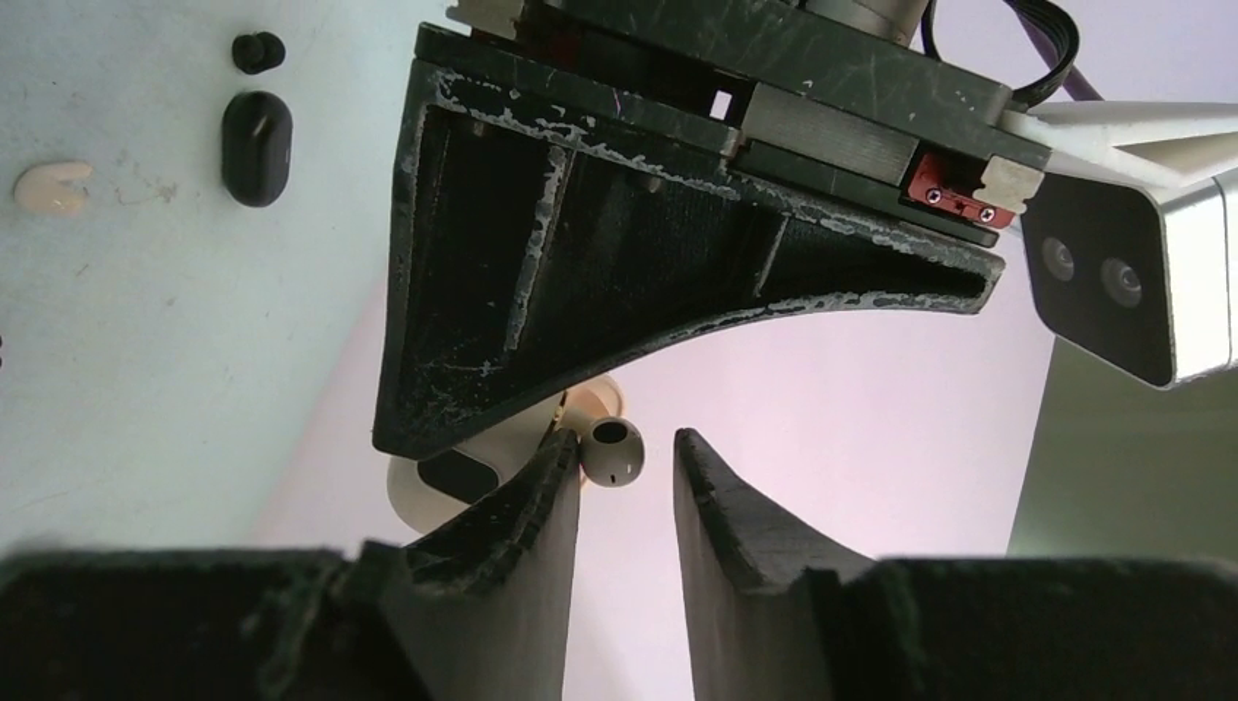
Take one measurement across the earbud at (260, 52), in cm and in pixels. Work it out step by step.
True span ≈ 2.5 cm
Edge pixels: (231, 56), (283, 50)
Span in the image = √((283 − 231)² + (56 − 50)²) = 52 px
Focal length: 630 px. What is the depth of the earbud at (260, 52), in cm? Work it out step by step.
Depth = focal length × true span ÷ span in the image = 630 × 2.5 ÷ 52 = 30.3 cm
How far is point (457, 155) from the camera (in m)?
0.103
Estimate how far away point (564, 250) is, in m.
0.113
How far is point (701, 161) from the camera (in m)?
0.094
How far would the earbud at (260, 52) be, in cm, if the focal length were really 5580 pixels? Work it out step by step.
Depth = focal length × true span ÷ span in the image = 5580 × 2.5 ÷ 52 = 268.3 cm
